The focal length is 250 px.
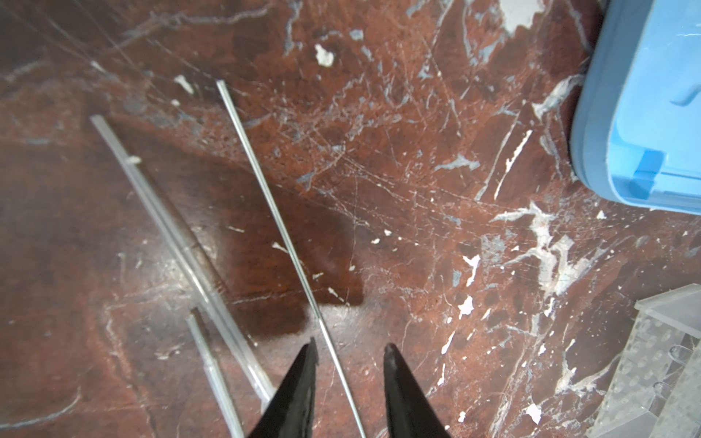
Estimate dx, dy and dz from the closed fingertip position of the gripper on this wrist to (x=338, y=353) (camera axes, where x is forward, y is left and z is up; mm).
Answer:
(21, 4, -8)

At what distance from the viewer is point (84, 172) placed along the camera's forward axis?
0.230 feet

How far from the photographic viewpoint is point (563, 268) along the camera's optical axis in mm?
145

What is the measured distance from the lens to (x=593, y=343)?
18.1cm

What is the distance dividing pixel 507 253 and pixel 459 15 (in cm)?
10.3

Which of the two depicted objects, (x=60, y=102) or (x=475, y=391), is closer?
(x=60, y=102)

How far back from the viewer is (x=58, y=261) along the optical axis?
74 mm

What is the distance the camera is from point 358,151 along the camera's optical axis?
0.09m

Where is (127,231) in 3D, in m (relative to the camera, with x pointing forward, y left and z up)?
(0.077, 0.070, -0.004)

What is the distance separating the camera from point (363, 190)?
0.10 meters

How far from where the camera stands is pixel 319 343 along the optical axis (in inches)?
4.35

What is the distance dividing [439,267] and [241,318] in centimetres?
8.9

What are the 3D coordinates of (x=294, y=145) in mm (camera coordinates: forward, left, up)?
(84, 19, 23)

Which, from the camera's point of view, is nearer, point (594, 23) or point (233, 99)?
point (233, 99)

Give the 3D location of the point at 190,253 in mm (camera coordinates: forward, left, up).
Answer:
(84, 55, -11)

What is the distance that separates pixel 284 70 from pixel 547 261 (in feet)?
0.53

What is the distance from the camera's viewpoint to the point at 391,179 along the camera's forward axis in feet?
0.32

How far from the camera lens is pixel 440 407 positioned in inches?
5.90

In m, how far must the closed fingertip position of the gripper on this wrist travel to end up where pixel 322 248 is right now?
0.04

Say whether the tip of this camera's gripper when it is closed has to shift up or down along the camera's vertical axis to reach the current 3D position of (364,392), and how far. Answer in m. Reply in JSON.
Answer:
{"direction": "down", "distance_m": 0.033}

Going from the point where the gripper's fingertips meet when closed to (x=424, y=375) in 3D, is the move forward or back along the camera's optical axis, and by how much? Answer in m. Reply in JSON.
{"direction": "forward", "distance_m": 0.043}

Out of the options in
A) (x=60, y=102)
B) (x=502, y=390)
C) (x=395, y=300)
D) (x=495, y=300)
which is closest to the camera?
(x=60, y=102)

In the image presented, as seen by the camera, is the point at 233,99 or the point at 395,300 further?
the point at 395,300

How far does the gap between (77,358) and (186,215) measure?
0.06 meters

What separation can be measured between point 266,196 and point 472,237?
9.5cm

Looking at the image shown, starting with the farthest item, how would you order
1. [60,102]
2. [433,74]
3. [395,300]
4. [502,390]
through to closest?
[502,390]
[395,300]
[433,74]
[60,102]

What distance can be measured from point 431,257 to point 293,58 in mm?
92
